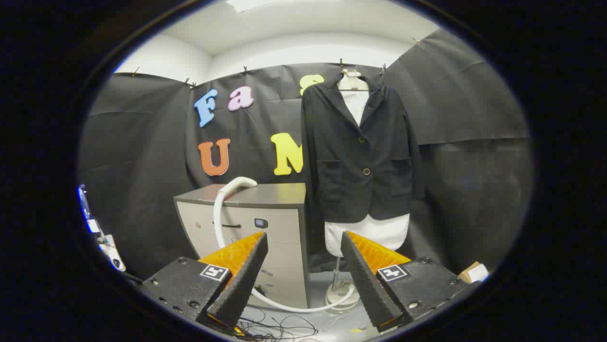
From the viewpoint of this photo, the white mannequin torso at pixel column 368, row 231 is 480 mm away.
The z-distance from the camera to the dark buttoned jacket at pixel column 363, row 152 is 463 mm.
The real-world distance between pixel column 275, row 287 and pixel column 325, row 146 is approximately 710 mm.
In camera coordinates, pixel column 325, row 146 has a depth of 491 mm.
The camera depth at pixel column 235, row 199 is 477 mm.
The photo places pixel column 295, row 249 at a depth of 455 mm.
